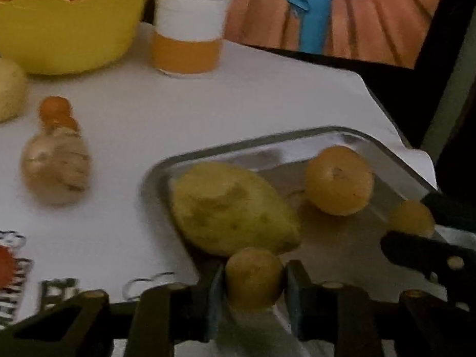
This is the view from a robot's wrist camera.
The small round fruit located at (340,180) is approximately 46 mm in width.
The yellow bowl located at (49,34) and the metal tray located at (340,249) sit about 308 mm from each other.
